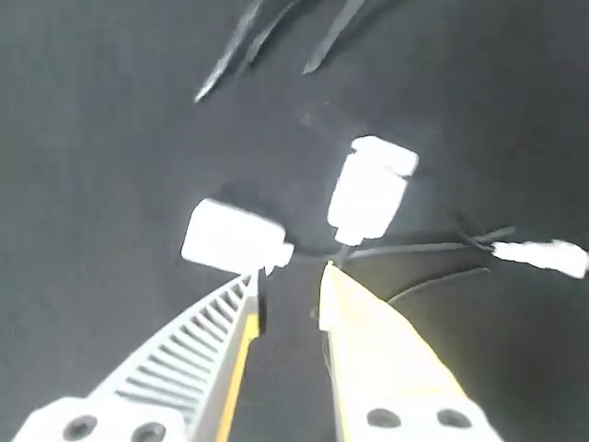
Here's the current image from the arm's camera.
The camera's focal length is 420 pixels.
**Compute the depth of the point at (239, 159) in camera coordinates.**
about 23 cm

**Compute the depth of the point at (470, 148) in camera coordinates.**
about 23 cm

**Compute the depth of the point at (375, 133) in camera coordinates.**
about 23 cm

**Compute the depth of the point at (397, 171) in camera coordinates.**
about 21 cm

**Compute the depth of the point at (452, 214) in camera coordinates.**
about 23 cm

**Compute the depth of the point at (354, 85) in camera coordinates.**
about 23 cm

